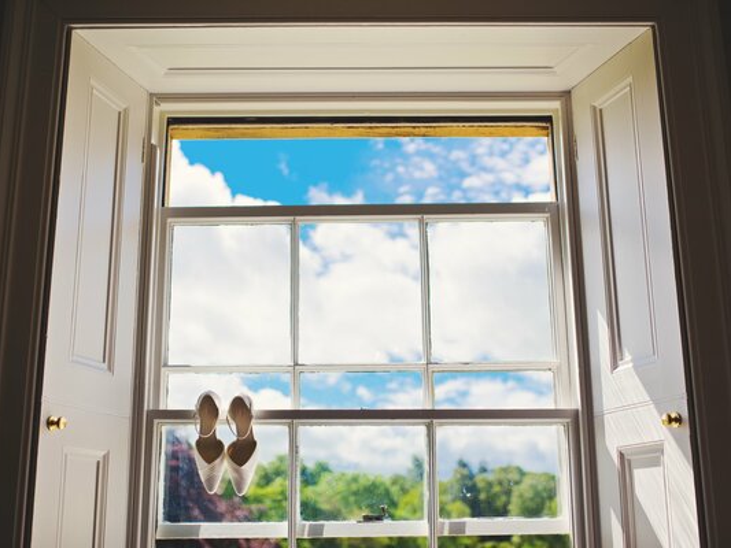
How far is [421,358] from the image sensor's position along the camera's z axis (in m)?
3.21

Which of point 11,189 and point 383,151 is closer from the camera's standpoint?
point 11,189

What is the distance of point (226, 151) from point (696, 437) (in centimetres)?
205

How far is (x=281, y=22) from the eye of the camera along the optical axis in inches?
105

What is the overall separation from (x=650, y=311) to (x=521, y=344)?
0.64 meters

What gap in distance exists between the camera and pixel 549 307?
3.26 m

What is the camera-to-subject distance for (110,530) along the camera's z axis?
278 centimetres

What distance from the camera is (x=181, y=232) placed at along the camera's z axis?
332 centimetres

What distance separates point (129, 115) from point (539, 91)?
1585 millimetres

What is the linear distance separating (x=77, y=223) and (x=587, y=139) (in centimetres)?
184

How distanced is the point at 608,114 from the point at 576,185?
0.32 meters

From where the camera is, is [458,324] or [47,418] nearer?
[47,418]

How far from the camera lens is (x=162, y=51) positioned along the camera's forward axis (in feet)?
9.61

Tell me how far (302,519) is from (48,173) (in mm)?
1502

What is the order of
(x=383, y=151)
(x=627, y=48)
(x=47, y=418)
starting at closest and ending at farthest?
(x=47, y=418), (x=627, y=48), (x=383, y=151)

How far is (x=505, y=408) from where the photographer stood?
10.3 feet

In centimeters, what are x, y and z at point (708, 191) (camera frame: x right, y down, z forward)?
(104, -25, 255)

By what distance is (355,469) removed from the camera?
3.09 meters

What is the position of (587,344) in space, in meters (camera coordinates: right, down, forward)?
(0.82, 0.26, 3.10)

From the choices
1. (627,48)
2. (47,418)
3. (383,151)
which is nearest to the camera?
(47,418)

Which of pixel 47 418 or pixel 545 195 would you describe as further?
pixel 545 195

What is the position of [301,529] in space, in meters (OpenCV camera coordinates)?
(-0.23, 0.93, 3.02)

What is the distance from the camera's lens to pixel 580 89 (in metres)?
3.19
